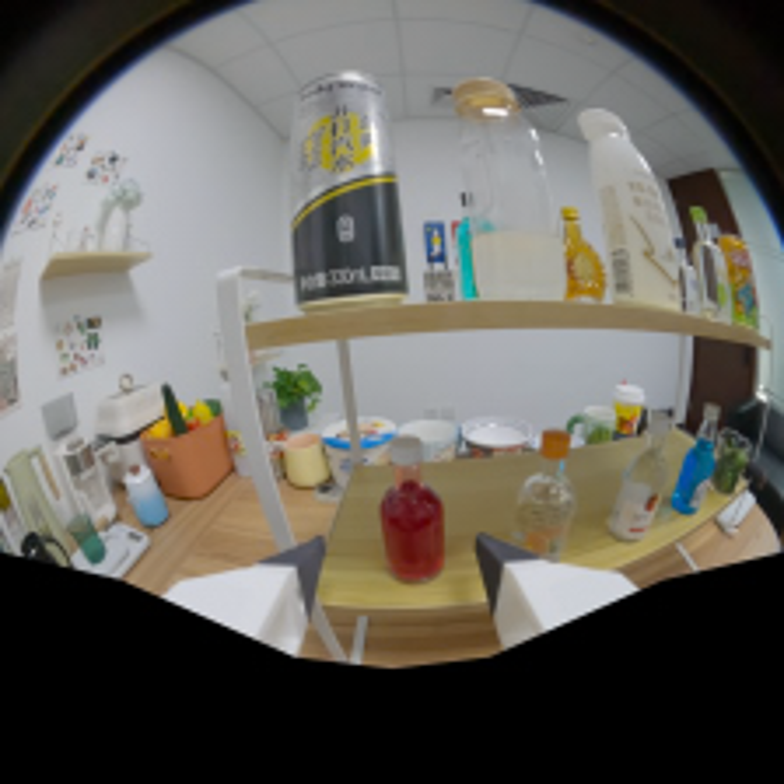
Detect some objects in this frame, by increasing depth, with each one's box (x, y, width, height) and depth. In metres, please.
- silver black beverage can: [290, 70, 120, 242], 0.111 m
- glass jar with lid: [452, 77, 115, 224], 0.115 m
- clear glass bottle: [511, 430, 67, 130], 0.148 m
- red liquid bottle: [382, 438, 62, 143], 0.157 m
- yellow liquid bottle: [560, 206, 46, 95], 0.214 m
- orange basket: [140, 416, 94, 84], 0.497 m
- yellow cup: [612, 402, 32, 36], 0.547 m
- white bowl: [399, 420, 59, 42], 0.565 m
- yellow cup: [284, 434, 45, 52], 0.567 m

